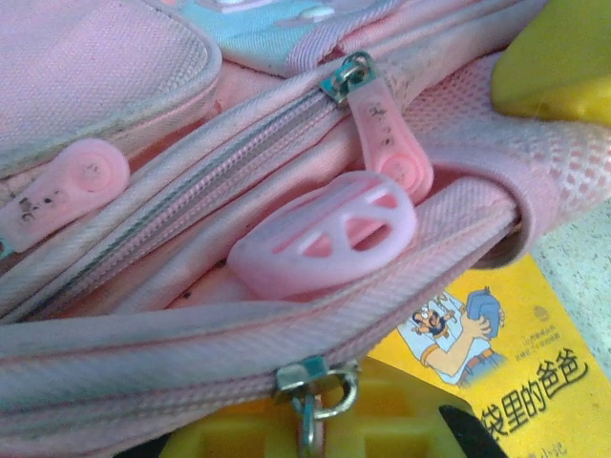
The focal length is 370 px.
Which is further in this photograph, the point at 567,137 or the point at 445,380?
the point at 445,380

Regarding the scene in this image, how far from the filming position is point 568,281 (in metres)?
0.267

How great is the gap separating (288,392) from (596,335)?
0.274 metres

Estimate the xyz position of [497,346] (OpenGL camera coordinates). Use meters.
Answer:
(0.110, -0.067, -0.210)

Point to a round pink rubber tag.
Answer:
(325, 234)

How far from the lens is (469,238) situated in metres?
0.073

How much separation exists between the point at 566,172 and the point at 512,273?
182 mm

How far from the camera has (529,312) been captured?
0.225 metres

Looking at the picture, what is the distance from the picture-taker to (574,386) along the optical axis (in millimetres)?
205

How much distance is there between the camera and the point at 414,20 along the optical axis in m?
0.127

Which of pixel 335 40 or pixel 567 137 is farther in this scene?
pixel 335 40

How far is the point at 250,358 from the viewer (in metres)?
0.064

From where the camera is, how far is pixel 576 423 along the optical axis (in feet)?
0.640

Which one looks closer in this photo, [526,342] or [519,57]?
[519,57]

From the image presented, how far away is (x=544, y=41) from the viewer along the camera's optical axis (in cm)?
8.8

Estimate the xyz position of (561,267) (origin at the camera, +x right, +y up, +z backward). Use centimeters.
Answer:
(19.0, -2.9, -27.2)
